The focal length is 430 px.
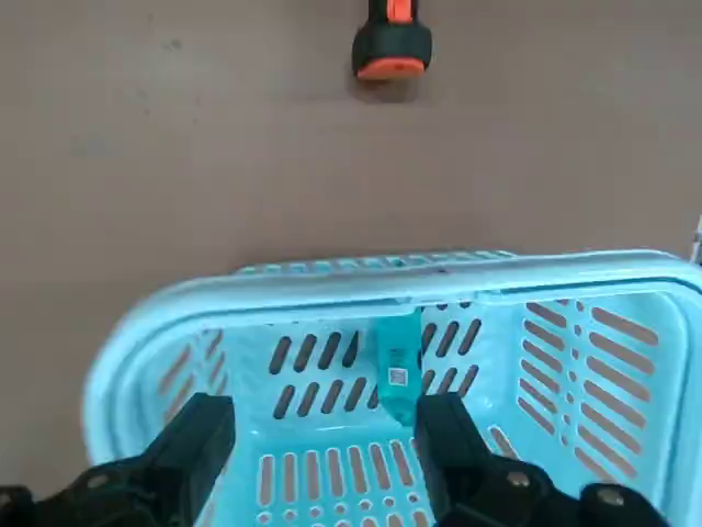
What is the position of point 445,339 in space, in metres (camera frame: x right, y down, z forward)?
(0.085, 0.066, 0.394)

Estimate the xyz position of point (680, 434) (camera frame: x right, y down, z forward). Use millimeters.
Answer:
(188, 96, 243)

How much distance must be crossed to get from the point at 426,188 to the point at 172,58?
0.704ft

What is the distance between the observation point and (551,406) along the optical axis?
1.153 ft

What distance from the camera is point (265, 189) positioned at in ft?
1.101

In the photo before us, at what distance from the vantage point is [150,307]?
16.9 cm

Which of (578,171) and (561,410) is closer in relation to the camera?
(561,410)

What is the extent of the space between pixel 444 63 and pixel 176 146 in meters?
0.217

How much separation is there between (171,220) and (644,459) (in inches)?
14.54

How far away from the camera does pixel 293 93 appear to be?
0.321 metres

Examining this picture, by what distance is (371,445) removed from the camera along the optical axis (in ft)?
1.262

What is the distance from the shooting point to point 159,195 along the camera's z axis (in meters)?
0.325

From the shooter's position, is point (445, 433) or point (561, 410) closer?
point (445, 433)

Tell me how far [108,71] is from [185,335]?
234 mm

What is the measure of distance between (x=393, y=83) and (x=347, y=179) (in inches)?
3.22

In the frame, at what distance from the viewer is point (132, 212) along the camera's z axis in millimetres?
325

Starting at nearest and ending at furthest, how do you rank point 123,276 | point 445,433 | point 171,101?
point 445,433 → point 171,101 → point 123,276

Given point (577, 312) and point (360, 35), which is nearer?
point (360, 35)

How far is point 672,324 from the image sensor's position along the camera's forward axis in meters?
0.232

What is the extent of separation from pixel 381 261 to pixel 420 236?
49 millimetres

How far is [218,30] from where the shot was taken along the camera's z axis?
0.991 feet

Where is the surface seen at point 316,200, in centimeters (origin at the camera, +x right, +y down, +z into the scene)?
(-3.1, -5.5, 34.4)

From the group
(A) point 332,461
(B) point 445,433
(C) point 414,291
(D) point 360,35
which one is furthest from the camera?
(A) point 332,461
